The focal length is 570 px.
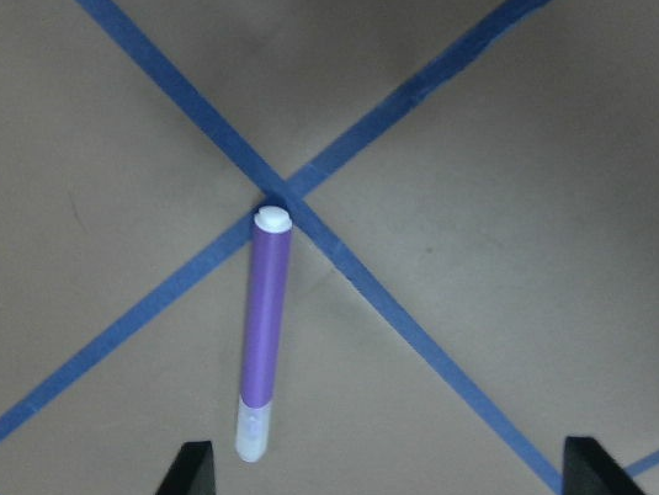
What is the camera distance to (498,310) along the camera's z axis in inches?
10.22

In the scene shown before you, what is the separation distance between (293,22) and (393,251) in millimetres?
101

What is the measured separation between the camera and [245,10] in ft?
0.667

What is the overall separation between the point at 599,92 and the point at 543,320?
104 mm

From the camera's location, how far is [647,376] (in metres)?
0.277

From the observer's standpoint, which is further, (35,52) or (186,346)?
(186,346)

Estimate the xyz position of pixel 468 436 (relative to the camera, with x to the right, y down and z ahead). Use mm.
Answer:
(72, 98, 294)

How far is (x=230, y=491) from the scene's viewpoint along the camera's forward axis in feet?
1.026

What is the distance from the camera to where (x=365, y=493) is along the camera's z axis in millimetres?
314

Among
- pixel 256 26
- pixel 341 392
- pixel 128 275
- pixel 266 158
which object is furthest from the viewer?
pixel 341 392

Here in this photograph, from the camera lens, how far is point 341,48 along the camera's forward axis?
20.9cm

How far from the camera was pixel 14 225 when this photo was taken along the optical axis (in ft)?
0.791

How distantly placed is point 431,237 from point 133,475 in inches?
8.06

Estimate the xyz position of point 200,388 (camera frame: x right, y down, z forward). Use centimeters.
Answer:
(-6.3, 6.9, 28.0)

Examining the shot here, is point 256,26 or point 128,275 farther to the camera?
point 128,275

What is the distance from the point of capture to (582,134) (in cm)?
22.2

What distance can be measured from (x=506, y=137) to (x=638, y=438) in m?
0.185

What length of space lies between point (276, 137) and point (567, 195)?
0.398ft

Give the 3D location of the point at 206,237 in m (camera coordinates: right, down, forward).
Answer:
(-0.052, -0.004, 0.243)

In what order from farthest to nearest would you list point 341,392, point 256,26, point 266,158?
point 341,392
point 266,158
point 256,26

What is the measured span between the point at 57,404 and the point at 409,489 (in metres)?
0.189

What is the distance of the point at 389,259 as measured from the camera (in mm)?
248

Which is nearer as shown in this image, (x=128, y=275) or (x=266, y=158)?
(x=266, y=158)
